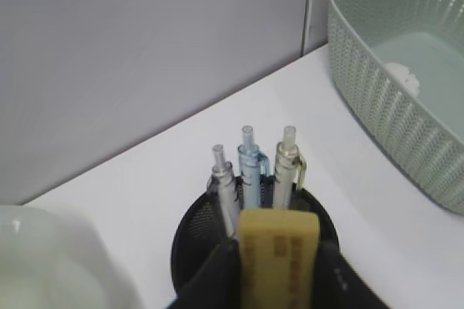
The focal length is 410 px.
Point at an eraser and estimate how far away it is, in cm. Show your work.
Position in the image: (276, 269)
Edges: (241, 273), (312, 273)
Size in the image = 312 − 241 = 71 px
Physical size ≈ 1.8 cm
Depth = focal length × physical size ÷ size in the image = 410 × 1.8 ÷ 71 = 10.4 cm
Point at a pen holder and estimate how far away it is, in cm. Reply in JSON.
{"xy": [196, 241], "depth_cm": 21.1}
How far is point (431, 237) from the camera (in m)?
0.306
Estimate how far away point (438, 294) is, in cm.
28.6
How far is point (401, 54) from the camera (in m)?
0.392
